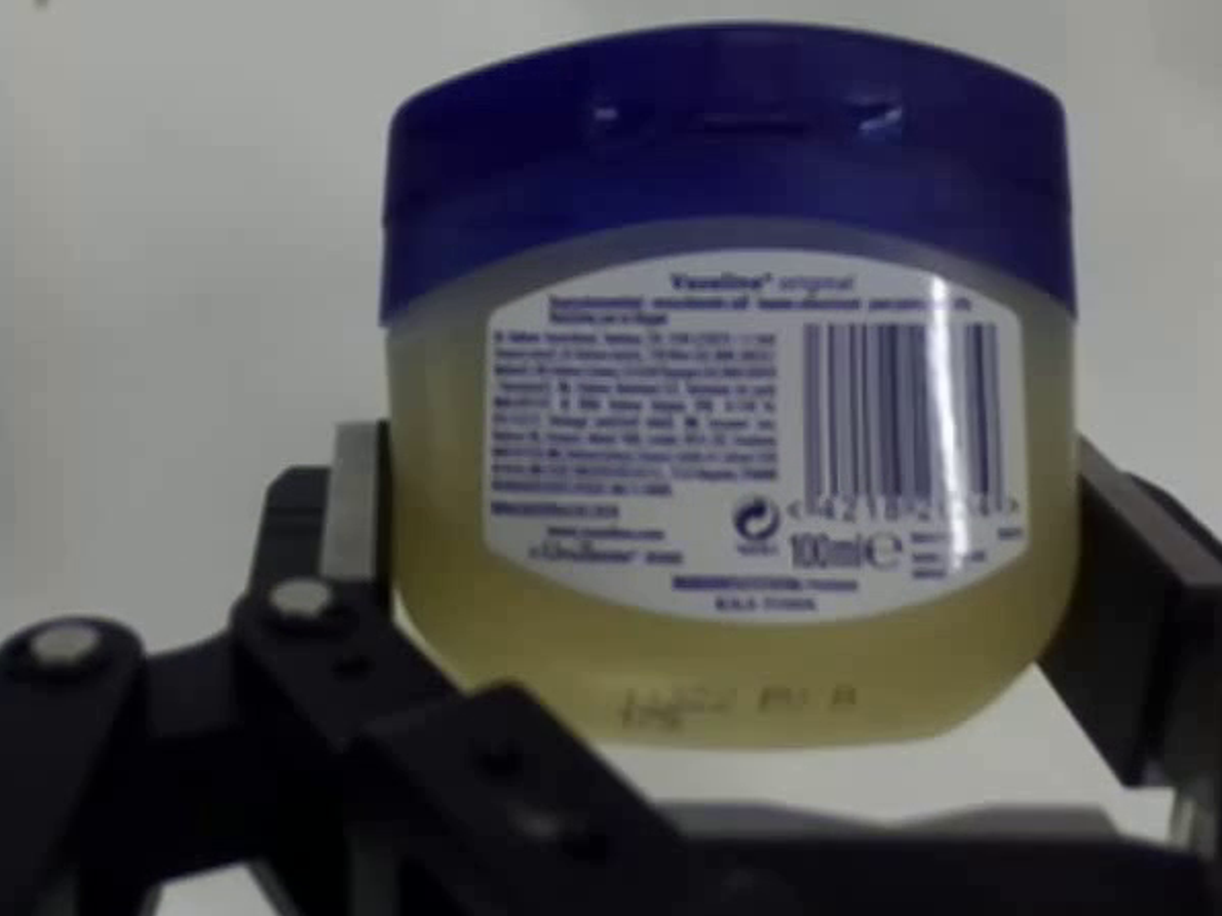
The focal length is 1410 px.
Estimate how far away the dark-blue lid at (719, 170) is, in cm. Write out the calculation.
Physical span ≈ 6.9 cm
Endpoints: (384, 178), (1065, 163)
Span in pixels = √((1065 − 384)² + (178 − 163)²) = 681 px
Depth = focal length × physical span / span in pixels = 1410 × 6.9 / 681 = 14.3 cm
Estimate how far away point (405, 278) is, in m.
0.146
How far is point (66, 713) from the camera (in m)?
0.105
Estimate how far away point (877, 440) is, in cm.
12.9
